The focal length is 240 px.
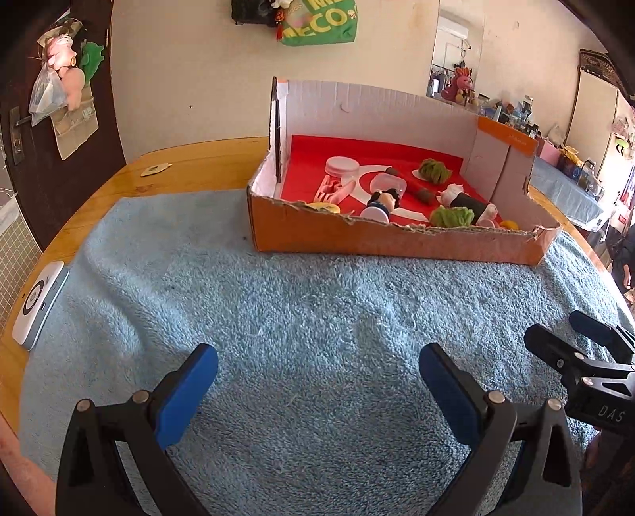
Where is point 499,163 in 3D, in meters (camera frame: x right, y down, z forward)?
(0.231, -0.143, 0.221)

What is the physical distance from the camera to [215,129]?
102.7 cm

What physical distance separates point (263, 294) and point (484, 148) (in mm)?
338

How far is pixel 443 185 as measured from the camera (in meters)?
0.270

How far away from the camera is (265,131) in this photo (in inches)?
42.22

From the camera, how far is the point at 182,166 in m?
0.299

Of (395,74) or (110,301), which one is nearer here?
(110,301)

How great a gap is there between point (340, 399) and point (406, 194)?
0.711 ft

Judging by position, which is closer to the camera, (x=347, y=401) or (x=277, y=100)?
(x=347, y=401)

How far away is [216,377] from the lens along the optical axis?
105 mm

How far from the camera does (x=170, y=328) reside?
119 millimetres

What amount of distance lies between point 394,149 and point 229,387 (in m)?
0.331

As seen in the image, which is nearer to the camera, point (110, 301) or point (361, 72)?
point (110, 301)

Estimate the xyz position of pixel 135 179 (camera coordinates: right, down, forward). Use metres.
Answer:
(-0.290, -0.153, 0.282)

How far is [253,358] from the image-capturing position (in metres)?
0.115

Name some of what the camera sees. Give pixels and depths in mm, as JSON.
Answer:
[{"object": "pink clip", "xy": [331, 190], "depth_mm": 210}, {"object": "cardboard box", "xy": [389, 237], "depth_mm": 146}, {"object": "black-and-white doll", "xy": [469, 203], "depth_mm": 202}, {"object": "round white lid", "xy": [342, 163], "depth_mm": 255}, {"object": "round wooden table", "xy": [189, 166], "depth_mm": 297}, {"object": "light blue towel", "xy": [301, 301], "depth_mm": 142}]

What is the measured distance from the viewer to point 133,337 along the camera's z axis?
10.9cm
